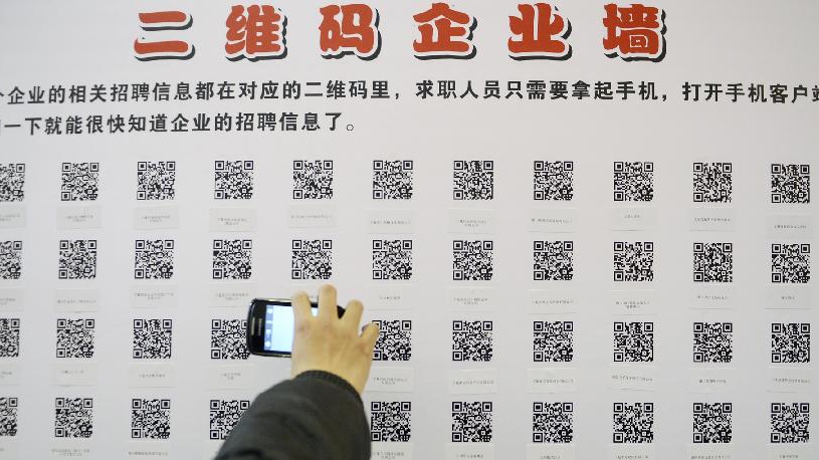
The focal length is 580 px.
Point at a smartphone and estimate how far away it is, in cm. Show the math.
Location: (273, 326)
Edges: (247, 341), (341, 306)
Size in the image = sqrt((341 - 247)**2 + (341 - 306)**2) = 100 px
Actual size ~ 11.3 cm
Distance from the camera = focal length * actual size / size in the image = 580 * 11.3 / 100 = 65.5 cm
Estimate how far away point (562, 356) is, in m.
0.730
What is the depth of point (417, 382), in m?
0.727
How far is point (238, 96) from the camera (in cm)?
75.0
